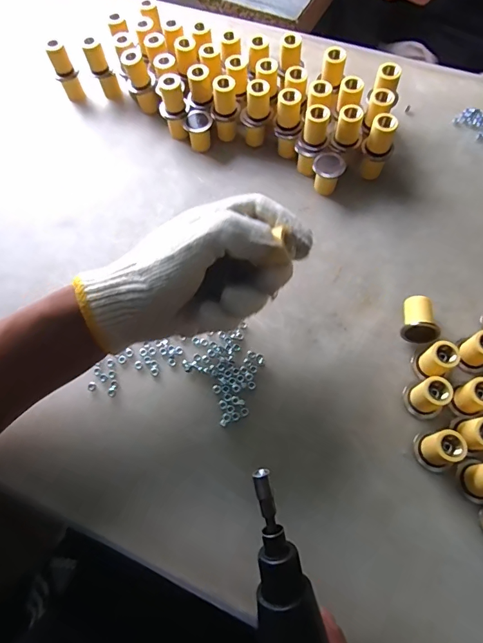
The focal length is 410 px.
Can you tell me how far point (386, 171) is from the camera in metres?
0.428

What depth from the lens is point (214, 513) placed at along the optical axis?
30.8 cm

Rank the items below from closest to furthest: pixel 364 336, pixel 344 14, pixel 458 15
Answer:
pixel 364 336, pixel 458 15, pixel 344 14

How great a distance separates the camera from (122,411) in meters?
0.338

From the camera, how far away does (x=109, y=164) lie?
0.452 meters

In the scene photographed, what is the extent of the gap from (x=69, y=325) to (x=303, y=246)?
0.539 feet

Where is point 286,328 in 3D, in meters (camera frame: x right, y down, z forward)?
(0.040, 0.006, 0.365)

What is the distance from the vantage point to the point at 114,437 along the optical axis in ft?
1.089

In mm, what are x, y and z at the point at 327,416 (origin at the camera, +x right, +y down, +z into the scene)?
(69, 77, 333)

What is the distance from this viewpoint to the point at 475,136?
1.443 ft

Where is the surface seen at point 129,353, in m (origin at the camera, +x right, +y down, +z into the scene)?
(-0.096, 0.027, 0.352)

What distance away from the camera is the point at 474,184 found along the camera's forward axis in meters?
0.417

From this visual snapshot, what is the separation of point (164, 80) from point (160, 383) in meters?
0.301

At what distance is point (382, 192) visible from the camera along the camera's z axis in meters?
0.420

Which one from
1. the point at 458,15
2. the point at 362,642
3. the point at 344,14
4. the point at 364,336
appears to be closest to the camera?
the point at 362,642

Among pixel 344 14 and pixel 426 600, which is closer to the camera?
pixel 426 600

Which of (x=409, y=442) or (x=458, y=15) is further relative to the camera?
(x=458, y=15)

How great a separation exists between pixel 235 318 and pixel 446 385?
0.167 m

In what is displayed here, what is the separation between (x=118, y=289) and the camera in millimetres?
256

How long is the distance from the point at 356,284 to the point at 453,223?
121 millimetres

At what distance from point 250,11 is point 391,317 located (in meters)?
0.479

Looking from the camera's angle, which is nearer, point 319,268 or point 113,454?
point 113,454

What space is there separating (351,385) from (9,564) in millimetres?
698
